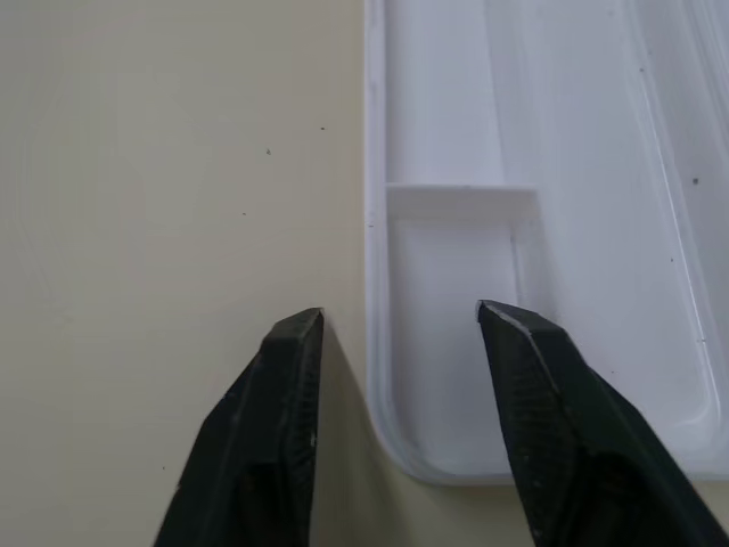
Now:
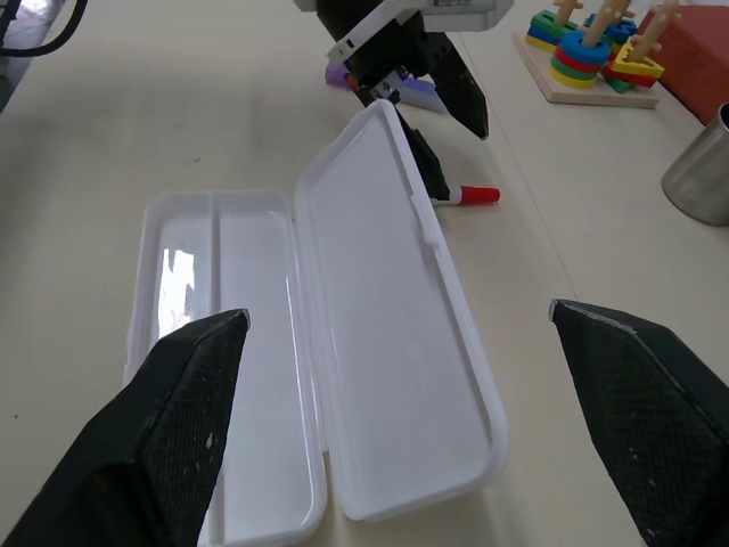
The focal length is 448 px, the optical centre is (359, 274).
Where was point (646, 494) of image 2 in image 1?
on the gripper
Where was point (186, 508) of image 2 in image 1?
on the gripper
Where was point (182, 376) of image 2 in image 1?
on the gripper
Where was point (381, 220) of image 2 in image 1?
out of view
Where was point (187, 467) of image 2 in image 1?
on the gripper
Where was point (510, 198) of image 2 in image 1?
out of view
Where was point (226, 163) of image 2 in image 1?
out of view
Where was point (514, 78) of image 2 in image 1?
out of view
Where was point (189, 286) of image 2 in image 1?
out of view
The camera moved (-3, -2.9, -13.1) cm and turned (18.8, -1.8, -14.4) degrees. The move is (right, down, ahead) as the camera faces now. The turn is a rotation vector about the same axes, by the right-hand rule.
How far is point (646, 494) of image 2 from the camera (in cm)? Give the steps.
In image 1: it moves with the camera, so can't triangulate
Depth by eye ≈ 7.0 cm
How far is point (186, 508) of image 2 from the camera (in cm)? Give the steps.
In image 1: it moves with the camera, so can't triangulate
Depth by eye ≈ 6.6 cm
